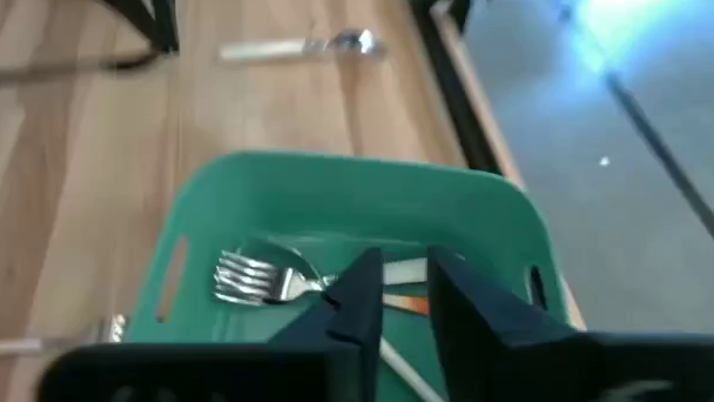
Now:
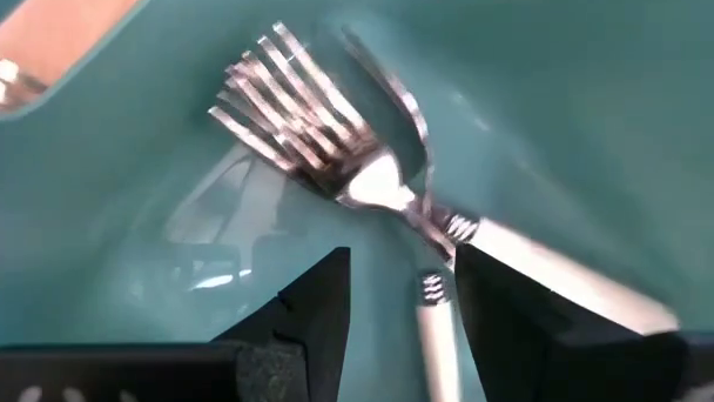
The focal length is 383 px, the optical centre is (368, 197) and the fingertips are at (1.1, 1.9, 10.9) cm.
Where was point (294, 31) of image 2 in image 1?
[230, 250]
